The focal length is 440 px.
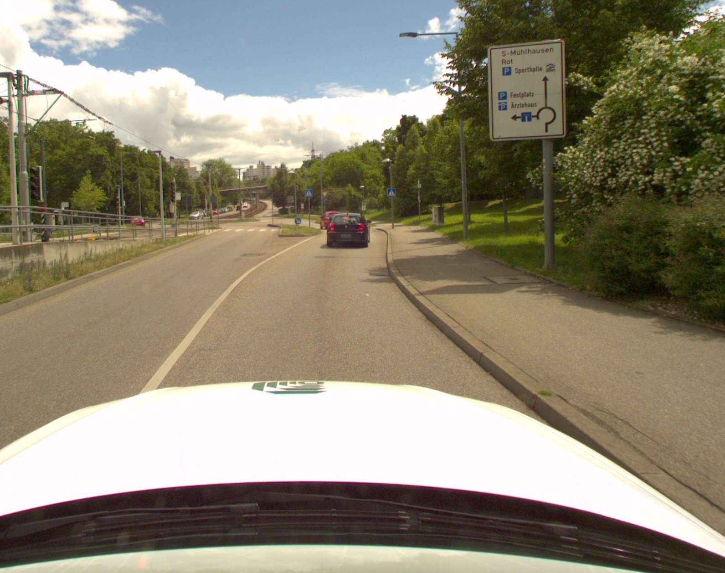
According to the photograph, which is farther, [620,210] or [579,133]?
[579,133]

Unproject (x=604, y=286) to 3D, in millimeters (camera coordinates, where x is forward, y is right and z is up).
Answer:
(7177, 3361, 74)

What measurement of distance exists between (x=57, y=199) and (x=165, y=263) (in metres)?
56.0

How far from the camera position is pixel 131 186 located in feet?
224

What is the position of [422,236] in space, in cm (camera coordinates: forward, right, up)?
(2233, 272, 246)

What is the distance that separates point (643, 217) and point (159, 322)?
6.77m

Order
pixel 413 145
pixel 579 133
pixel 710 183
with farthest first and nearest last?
pixel 413 145, pixel 579 133, pixel 710 183

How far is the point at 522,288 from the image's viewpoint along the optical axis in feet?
26.7

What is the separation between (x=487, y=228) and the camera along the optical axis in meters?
22.7

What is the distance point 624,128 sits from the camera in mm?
7867

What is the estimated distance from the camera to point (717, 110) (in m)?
6.65

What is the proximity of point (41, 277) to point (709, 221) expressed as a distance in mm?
11352

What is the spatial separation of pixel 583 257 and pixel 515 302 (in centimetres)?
127

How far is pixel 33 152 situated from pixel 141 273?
7366 centimetres

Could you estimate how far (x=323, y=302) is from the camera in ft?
25.0

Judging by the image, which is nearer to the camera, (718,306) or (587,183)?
(718,306)

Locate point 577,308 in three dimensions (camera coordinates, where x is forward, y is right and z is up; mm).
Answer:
(6654, 2759, -229)

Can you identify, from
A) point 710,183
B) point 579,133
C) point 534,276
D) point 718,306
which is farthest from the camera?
point 579,133

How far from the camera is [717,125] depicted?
24.6 feet

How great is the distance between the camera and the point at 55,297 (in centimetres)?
758

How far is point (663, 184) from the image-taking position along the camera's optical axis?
283 inches

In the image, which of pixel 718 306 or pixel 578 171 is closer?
pixel 718 306

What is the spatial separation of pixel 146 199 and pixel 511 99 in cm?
6997
